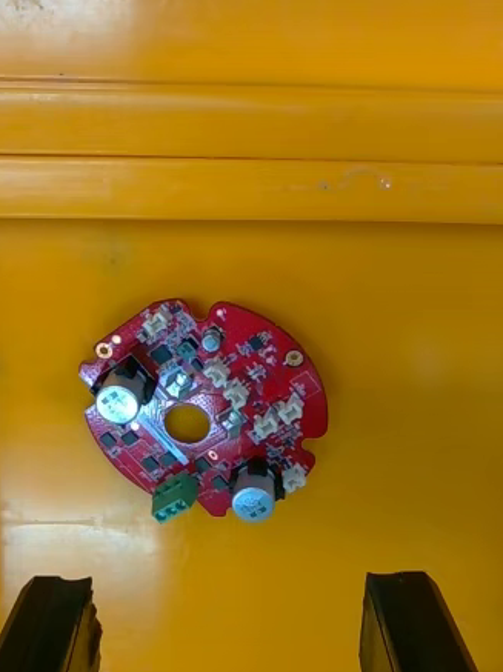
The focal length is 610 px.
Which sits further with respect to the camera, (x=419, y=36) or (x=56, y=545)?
(x=56, y=545)

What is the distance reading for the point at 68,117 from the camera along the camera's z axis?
14.1 cm

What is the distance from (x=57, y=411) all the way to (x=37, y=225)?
7.3 centimetres

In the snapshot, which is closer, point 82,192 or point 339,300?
point 82,192

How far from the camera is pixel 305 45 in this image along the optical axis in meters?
0.195

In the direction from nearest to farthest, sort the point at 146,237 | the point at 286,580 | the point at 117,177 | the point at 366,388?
the point at 117,177 → the point at 146,237 → the point at 366,388 → the point at 286,580

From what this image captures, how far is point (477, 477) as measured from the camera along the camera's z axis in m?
0.257

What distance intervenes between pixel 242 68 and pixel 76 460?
162 mm

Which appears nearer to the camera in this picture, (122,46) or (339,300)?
(122,46)

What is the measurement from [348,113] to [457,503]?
183 mm

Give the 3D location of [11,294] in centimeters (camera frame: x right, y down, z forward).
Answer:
(-8.8, -1.5, 21.8)

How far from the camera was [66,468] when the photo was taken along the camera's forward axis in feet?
0.804

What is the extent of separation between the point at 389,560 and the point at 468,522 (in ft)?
0.124

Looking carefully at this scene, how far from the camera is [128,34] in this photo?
0.191 meters

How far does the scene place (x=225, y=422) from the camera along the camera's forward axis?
0.749 feet

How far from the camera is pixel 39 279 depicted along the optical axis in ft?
0.712

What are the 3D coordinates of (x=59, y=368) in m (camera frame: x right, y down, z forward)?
(-0.073, 0.012, 0.230)

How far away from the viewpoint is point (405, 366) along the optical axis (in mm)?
237

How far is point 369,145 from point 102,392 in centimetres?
12.1

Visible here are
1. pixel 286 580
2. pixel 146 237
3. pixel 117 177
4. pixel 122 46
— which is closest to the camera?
pixel 117 177

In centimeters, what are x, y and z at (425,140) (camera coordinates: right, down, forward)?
(4.3, -4.8, 14.7)

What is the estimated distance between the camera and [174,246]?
0.706ft

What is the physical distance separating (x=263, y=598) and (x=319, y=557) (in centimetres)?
3.2
